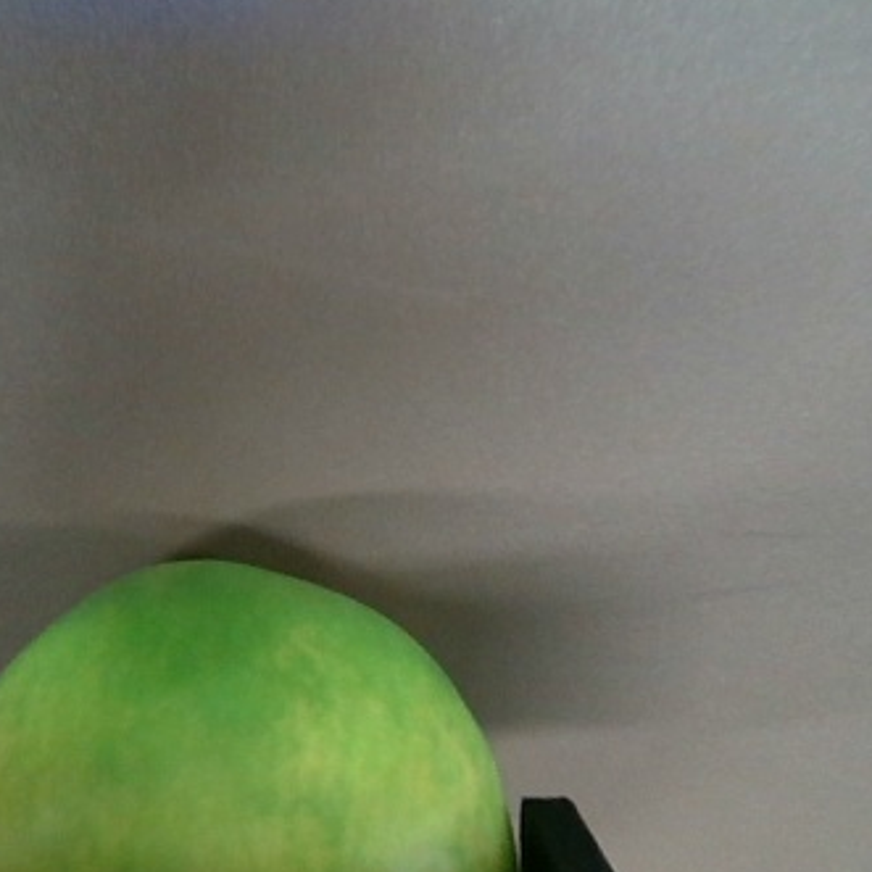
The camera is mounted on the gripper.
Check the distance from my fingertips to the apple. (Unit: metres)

0.056

